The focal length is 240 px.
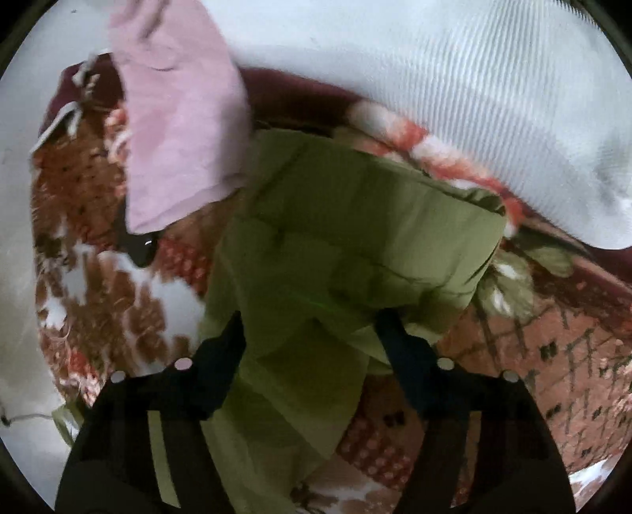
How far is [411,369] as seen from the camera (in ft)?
0.239

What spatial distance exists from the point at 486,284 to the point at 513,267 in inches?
0.82

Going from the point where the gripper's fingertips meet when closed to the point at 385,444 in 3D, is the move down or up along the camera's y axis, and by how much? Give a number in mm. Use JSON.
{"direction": "down", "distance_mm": 98}

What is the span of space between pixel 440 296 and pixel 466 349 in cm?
5.5

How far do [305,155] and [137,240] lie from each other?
216mm

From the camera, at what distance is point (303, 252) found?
110 mm

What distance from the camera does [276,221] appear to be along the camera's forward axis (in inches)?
4.51

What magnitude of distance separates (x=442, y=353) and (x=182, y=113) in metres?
0.269

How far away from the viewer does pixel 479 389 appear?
57 mm

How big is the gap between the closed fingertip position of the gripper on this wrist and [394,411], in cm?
8.3

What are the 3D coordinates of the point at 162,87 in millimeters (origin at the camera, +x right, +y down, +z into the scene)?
(-147, -163, 154)

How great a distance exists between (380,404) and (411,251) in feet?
0.352

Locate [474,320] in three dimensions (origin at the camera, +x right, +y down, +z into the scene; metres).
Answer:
(0.094, 0.037, 0.120)

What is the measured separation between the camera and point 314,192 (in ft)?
0.350

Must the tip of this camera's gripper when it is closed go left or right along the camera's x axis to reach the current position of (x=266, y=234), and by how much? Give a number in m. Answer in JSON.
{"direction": "left", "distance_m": 0.026}

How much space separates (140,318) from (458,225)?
0.301 meters

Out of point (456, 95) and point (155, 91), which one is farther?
point (155, 91)

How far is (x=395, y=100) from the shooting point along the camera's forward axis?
0.364 feet

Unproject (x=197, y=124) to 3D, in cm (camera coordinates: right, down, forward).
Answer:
(-9.9, -11.0, 16.2)

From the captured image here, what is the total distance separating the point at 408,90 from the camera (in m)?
0.102

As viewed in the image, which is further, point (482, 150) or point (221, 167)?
point (221, 167)

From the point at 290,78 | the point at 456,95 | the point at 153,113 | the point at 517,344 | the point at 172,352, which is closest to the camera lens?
the point at 456,95

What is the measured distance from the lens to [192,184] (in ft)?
0.573

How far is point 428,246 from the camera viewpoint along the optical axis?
0.096 m

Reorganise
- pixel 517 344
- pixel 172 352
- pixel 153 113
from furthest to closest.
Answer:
pixel 172 352
pixel 153 113
pixel 517 344

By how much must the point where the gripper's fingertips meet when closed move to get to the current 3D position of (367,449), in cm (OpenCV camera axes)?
(3.6, 10.4, 0.7)

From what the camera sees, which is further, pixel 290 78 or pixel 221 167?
pixel 221 167
